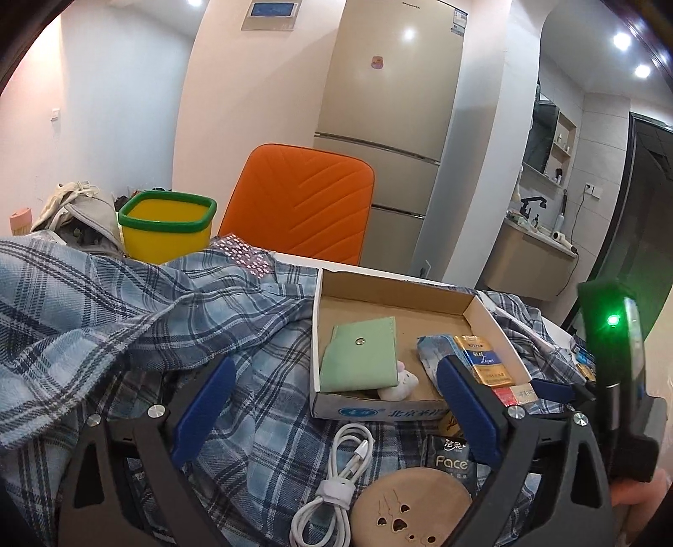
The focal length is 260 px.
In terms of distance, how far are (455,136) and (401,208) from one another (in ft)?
2.431

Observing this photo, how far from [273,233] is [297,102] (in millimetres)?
1062

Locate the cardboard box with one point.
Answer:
[319,336]

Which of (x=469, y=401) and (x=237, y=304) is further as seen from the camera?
(x=237, y=304)

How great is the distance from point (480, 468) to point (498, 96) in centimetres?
139.6

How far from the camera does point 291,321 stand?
0.291 metres

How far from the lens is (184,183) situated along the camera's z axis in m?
1.380

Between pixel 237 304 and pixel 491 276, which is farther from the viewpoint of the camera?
pixel 491 276

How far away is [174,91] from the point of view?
6.625 feet

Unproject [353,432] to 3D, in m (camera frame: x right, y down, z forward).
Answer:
(0.013, 0.117, 0.181)

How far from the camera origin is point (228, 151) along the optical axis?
1.309m

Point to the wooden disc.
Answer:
(414,508)

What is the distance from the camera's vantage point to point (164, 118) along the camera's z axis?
2.108 m

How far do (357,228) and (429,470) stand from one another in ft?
1.651

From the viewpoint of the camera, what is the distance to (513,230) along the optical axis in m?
1.160

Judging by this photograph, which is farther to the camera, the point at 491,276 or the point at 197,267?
the point at 491,276

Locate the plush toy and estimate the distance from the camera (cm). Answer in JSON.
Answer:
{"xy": [402, 385], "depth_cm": 20.8}

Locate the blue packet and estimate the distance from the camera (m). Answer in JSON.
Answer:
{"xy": [435, 349], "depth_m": 0.262}

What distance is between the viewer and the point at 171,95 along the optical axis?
2.013 m

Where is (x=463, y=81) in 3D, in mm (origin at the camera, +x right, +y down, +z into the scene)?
(785, -1253, 1082)

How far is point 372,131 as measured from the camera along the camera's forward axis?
2.825 ft

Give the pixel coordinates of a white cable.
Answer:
(337, 476)
